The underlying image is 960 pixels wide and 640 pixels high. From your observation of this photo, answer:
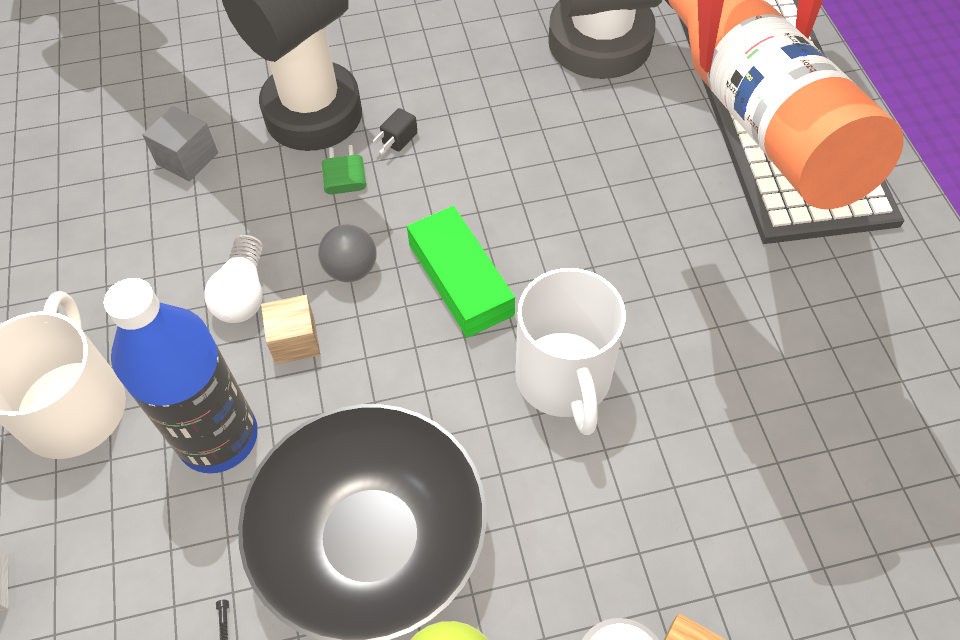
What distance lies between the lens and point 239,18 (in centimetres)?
78.6

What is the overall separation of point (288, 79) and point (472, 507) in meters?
0.435

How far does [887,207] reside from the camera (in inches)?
32.39

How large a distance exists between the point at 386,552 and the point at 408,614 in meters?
0.055

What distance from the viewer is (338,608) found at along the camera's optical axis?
650 millimetres

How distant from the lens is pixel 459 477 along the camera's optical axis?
26.88 inches

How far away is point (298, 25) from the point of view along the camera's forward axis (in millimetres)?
769

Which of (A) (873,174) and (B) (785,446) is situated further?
(B) (785,446)

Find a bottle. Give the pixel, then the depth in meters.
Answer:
(179,378), 0.594 meters

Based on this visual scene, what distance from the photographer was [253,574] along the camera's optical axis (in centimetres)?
63.1

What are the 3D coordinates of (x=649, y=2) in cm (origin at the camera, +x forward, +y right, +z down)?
(87.6, 16.5, -30.8)

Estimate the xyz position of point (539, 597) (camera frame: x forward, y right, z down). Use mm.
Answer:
(662, 44, 204)

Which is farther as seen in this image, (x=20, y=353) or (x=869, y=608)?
(x=20, y=353)

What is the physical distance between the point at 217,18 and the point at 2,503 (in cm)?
56.3

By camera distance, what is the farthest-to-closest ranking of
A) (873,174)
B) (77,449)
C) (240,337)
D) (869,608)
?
1. (240,337)
2. (77,449)
3. (869,608)
4. (873,174)

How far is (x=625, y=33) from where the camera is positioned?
921 mm

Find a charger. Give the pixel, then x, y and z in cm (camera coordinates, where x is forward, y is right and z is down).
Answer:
(397, 131), at (86.9, -8.0, -18.2)

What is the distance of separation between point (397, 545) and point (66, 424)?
0.881ft

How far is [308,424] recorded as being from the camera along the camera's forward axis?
27.01 inches
